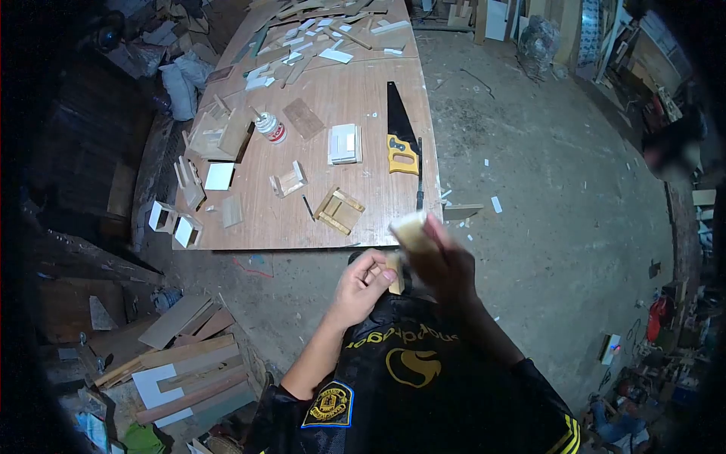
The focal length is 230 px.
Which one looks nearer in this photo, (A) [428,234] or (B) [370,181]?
(A) [428,234]

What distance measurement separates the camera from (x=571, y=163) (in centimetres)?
146.9

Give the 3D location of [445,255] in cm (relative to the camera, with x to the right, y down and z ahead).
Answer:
(8.9, 2.7, 29.0)

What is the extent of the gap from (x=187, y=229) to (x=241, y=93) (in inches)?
27.72

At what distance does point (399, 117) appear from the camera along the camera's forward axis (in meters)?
0.75

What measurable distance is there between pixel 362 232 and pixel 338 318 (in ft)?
1.42

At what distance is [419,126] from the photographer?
74.3 cm

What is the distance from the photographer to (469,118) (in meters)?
1.50

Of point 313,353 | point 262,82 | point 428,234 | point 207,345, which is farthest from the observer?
point 207,345

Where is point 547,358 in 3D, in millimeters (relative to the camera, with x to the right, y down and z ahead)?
(1469, 1059, 1370)

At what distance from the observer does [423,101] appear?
752mm

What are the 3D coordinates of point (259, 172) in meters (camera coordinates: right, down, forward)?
(-0.451, -0.242, 0.802)

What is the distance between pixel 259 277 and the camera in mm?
1560

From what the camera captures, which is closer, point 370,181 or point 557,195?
point 370,181

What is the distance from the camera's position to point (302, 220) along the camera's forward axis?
759mm

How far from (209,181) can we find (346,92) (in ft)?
2.25

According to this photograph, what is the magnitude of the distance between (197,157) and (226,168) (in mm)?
332

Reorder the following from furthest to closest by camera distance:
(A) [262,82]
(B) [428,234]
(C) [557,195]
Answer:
1. (C) [557,195]
2. (A) [262,82]
3. (B) [428,234]

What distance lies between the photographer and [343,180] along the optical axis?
2.486 ft

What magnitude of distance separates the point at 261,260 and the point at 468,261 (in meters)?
1.60

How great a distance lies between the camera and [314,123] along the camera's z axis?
77.2 centimetres

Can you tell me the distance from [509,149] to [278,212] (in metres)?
1.65

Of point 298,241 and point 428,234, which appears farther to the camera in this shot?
point 298,241
